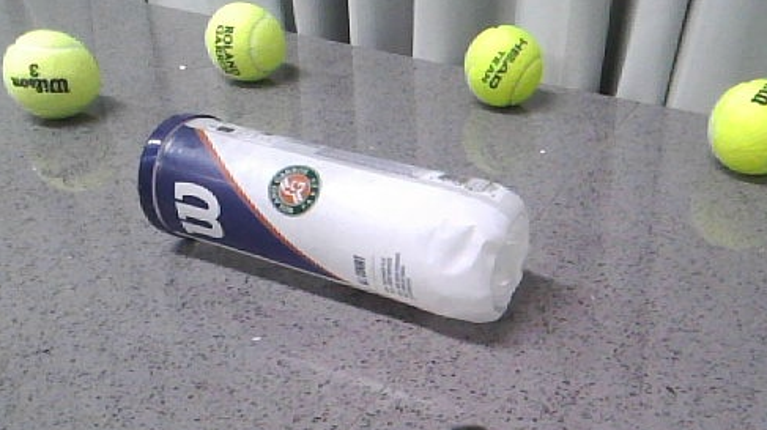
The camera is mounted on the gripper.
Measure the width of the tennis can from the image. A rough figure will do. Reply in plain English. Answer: Close to 7 cm.
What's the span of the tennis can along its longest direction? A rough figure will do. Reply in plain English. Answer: Probably 23 cm.
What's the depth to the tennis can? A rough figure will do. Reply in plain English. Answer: Approximately 40 cm.
